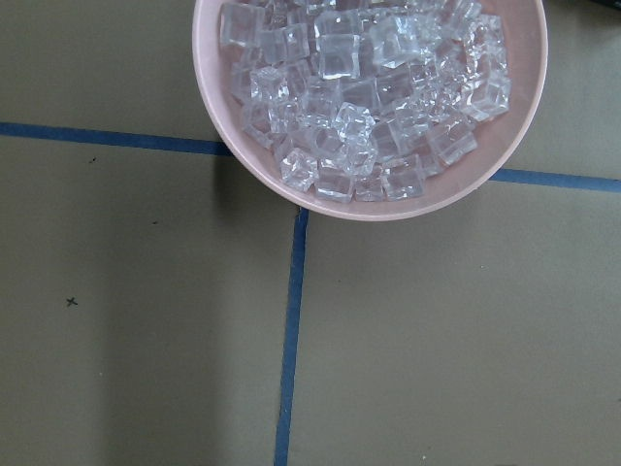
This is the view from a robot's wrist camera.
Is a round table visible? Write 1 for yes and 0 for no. 0
Determine the distance from the spot at pixel (x=48, y=415) to the spot at pixel (x=375, y=232). Report lengths in inches. 11.2 inches
What's the range from the camera to the pink bowl at (x=388, y=210)? Report lengths in inches. 10.5 inches
What depth would a depth sensor at the camera report for the spot at pixel (x=109, y=350)? Report lengths in inches. 13.4 inches
